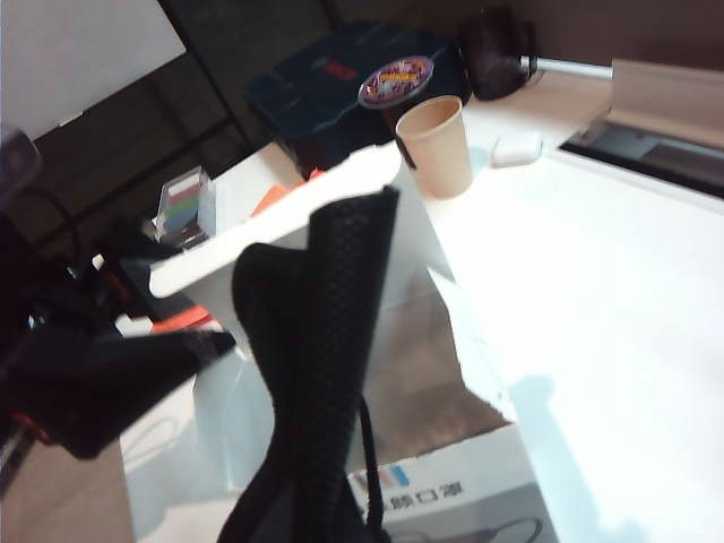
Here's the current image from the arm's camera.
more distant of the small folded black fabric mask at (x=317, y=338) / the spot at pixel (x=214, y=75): the spot at pixel (x=214, y=75)
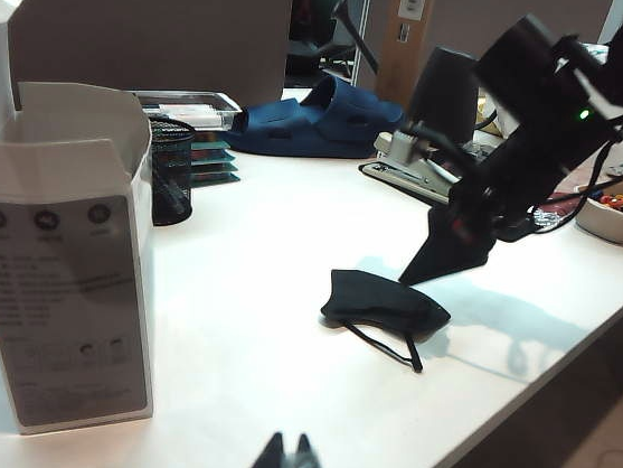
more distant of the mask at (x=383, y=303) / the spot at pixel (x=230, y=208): the spot at pixel (x=230, y=208)
